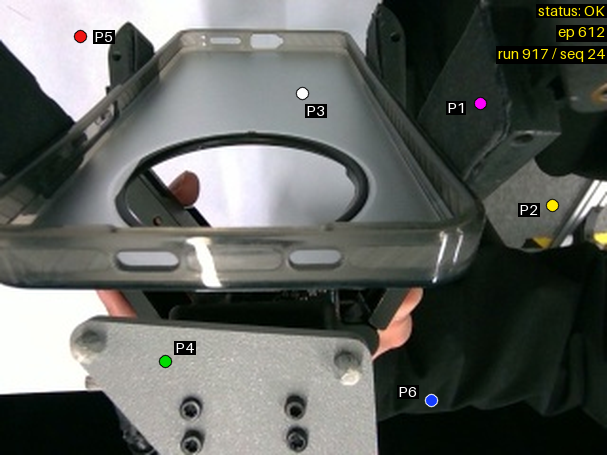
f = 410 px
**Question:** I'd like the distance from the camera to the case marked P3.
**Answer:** About 11.2 cm.

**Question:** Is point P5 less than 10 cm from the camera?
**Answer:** No.

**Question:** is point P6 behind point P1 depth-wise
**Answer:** Yes.

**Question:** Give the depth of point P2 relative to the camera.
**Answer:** About 125.8 cm.

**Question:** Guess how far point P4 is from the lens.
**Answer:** About 9.5 cm.

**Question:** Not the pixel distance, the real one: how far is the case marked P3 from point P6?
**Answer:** About 25.3 cm.

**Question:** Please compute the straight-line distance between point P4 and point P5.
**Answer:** About 20.4 cm.

